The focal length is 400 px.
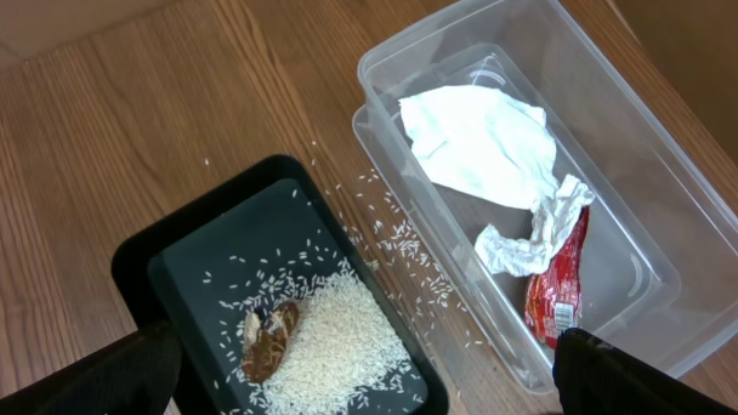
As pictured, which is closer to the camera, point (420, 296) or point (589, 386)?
point (589, 386)

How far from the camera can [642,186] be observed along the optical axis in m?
0.370

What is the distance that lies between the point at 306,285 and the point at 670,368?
0.286 metres

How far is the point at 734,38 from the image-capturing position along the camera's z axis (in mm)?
377

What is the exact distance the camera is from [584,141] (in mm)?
408

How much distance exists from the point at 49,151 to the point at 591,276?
0.563 m

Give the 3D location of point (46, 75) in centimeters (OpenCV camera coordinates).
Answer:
(-34.8, -14.2, 42.0)

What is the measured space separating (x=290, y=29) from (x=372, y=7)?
0.098 metres

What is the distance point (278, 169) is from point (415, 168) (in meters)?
0.149

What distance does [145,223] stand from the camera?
1.261 ft

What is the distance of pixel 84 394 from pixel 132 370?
1.3 cm

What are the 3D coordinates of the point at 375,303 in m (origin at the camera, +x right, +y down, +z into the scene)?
(0.006, 0.090, 0.368)

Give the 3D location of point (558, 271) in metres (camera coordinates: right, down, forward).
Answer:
(0.174, 0.058, 0.359)

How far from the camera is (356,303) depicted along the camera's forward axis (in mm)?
368

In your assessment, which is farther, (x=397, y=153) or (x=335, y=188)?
(x=335, y=188)

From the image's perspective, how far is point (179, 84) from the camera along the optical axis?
42.3cm

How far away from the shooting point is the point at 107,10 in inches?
16.56

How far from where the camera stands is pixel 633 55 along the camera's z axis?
1.489 feet

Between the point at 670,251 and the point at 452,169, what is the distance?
0.732 ft

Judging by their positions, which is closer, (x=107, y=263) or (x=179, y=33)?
(x=107, y=263)

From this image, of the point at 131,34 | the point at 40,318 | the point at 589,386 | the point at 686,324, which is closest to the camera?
the point at 589,386

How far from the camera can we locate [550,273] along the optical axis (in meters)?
0.358

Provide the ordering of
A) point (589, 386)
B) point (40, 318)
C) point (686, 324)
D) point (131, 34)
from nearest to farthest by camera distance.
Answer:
1. point (589, 386)
2. point (686, 324)
3. point (40, 318)
4. point (131, 34)
